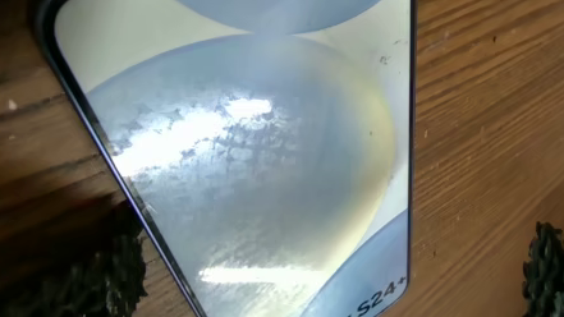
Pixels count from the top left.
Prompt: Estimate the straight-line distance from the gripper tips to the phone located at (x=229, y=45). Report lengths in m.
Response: 0.051

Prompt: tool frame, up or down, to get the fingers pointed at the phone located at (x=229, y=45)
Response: up

